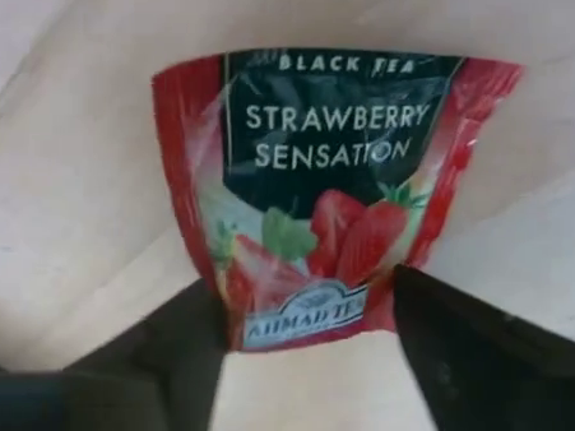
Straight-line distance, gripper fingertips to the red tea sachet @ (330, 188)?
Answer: I'd put it at 4.6 cm.
